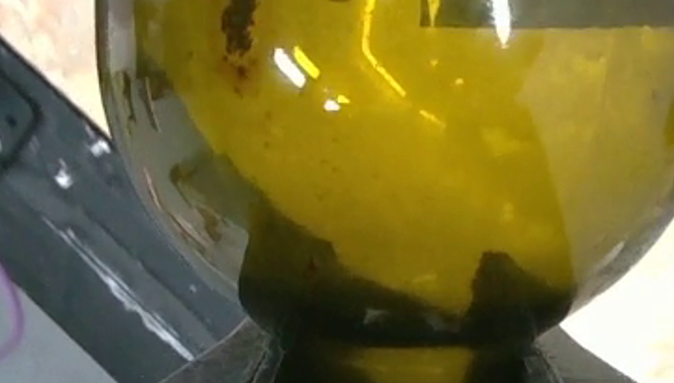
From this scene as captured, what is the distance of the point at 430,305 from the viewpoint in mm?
90

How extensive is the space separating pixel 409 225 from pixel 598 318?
1.179 feet

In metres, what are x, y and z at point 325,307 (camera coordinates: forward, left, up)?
(0.093, 0.001, -0.013)

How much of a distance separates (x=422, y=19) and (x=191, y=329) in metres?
0.43

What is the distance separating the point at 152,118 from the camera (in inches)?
3.66

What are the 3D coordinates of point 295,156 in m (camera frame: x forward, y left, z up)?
(0.083, 0.004, 0.004)

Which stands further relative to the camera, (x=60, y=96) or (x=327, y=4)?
(x=60, y=96)

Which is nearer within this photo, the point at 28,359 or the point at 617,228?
the point at 617,228

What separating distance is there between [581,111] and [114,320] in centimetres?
45.0

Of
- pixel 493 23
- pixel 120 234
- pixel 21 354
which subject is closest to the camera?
pixel 493 23

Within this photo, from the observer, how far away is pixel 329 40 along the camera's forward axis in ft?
0.26

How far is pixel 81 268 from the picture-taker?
496mm

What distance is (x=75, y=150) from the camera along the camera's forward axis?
49.0 cm

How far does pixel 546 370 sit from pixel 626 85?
0.04m

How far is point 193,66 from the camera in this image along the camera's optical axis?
8.6cm

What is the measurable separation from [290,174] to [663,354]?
1.231ft

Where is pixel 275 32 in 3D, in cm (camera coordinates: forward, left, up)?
(8.0, 0.6, 1.6)

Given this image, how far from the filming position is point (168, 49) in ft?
0.29

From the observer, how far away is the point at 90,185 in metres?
0.49

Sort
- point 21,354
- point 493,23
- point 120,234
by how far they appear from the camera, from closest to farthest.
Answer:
point 493,23
point 120,234
point 21,354

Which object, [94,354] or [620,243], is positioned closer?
[620,243]

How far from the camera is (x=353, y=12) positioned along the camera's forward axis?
0.08m

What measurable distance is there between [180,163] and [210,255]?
13mm
